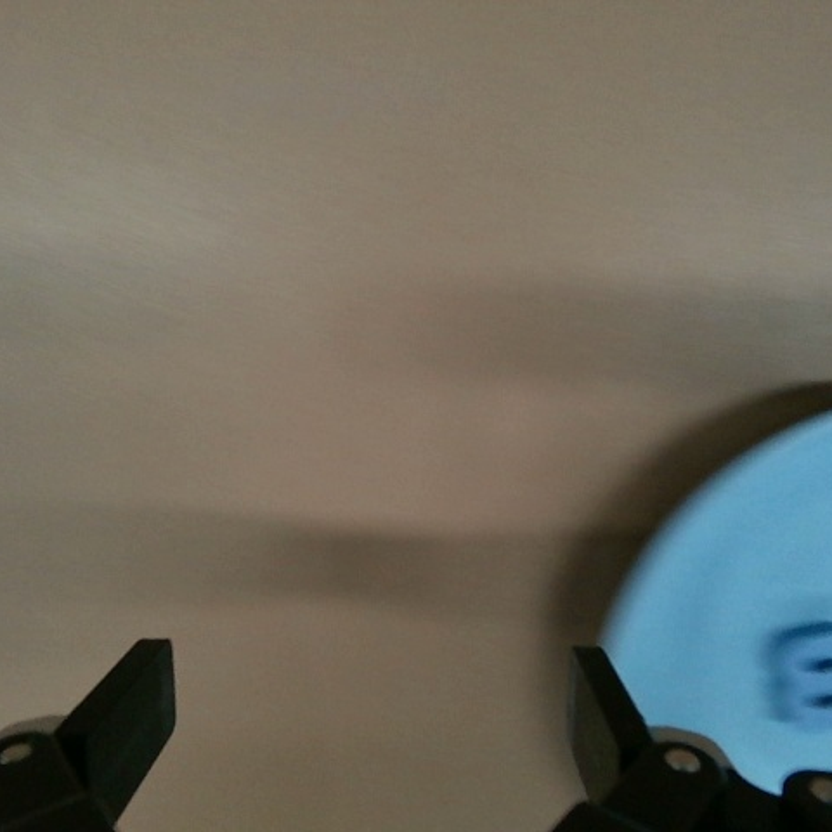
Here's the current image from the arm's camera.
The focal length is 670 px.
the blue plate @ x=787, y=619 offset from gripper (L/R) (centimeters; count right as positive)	13.7
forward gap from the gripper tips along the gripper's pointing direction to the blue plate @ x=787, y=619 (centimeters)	6.1
